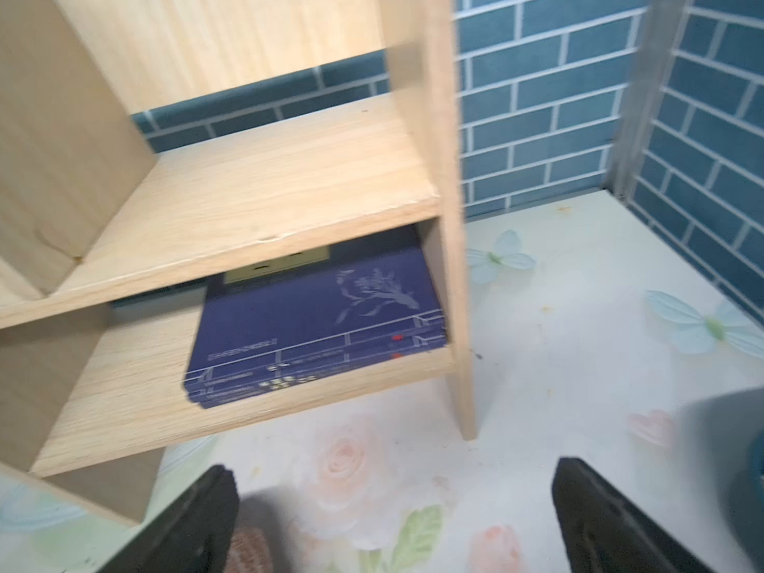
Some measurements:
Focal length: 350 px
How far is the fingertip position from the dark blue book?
6.7 inches
